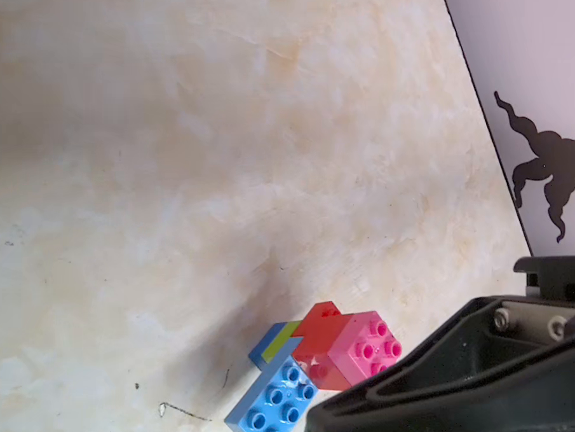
Operator: does the point at (556, 32) exceed 300 mm in distance from the camera
Robot: yes
Operator: Which one is farther, camera-wise: the point at (148, 137) or the point at (385, 168)?
Robot: the point at (385, 168)
Operator: is the camera less than 100 mm away from the point at (56, 147)
Robot: no
Operator: Need the closer of the point at (193, 118) and the point at (16, 33) to the camera.
Robot: the point at (16, 33)
Operator: how far the point at (216, 132) from the point at (56, 147)
Robot: 102 mm
Operator: depth of the point at (216, 132)
Robot: 355 mm
